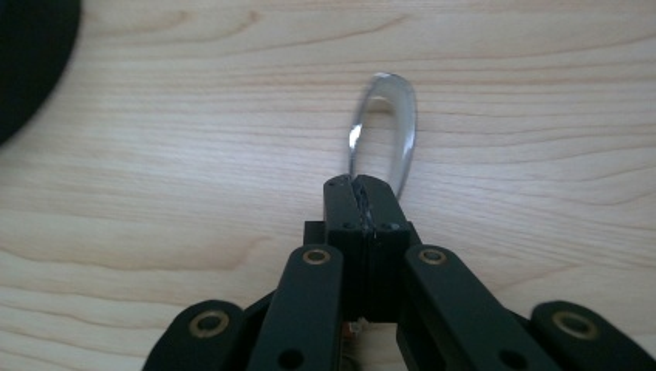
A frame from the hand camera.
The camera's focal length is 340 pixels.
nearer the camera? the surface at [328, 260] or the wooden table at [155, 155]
The surface at [328, 260], I think.

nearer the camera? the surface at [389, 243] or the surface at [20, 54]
The surface at [389, 243], I think.

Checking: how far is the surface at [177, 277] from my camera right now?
Approximately 12.9cm.

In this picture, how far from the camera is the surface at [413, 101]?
Maybe 13.2cm.

